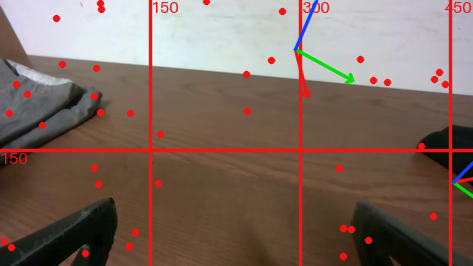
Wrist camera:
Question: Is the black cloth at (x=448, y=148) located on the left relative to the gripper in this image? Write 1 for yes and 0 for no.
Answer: 0

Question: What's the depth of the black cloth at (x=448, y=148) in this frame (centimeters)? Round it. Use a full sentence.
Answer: Seen from the camera, the black cloth at (x=448, y=148) lies at a depth of 33 centimeters.

